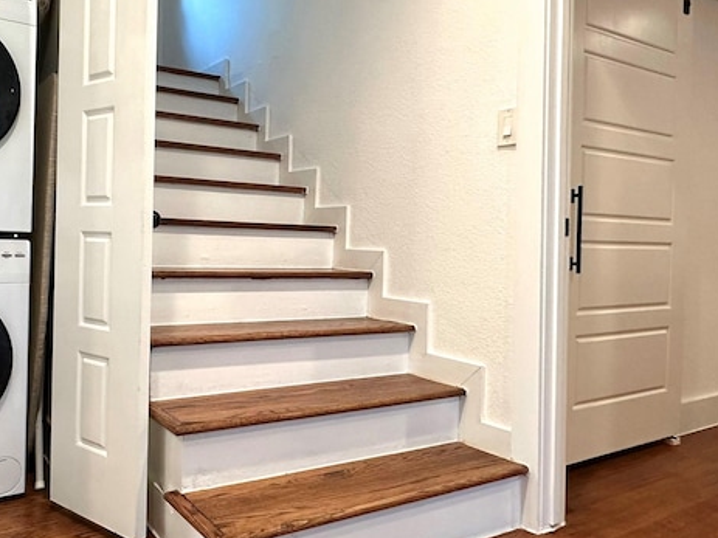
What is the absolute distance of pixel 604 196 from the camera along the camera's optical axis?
2546 mm

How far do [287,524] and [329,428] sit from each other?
42 cm

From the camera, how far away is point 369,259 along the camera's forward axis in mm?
2608

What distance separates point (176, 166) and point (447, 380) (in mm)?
1566

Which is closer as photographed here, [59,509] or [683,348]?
[59,509]

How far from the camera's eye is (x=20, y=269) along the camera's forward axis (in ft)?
6.29

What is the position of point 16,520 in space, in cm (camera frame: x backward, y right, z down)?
(-180, -105, 77)

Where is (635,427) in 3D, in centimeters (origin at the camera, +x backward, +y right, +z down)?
(-271, 116, 67)

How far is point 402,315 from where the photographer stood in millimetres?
2403

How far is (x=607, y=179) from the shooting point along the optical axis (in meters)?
2.55

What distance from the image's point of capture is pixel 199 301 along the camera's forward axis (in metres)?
2.17

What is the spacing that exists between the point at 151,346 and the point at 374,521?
0.79 metres

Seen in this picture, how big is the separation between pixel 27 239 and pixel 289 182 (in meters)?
1.46

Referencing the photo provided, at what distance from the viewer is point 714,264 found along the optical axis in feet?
10.7

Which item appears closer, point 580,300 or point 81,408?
point 81,408

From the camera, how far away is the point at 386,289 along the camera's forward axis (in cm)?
251

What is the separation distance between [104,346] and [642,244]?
2.22 meters

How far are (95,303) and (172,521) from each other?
2.17 ft

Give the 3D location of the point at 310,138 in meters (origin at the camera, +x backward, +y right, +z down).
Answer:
(-3.05, -0.25, -0.66)

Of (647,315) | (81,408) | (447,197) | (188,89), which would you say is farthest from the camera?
(188,89)

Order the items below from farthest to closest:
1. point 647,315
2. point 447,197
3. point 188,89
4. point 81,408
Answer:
point 188,89, point 647,315, point 447,197, point 81,408

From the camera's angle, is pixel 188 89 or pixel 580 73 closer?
pixel 580 73

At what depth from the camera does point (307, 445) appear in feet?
5.96
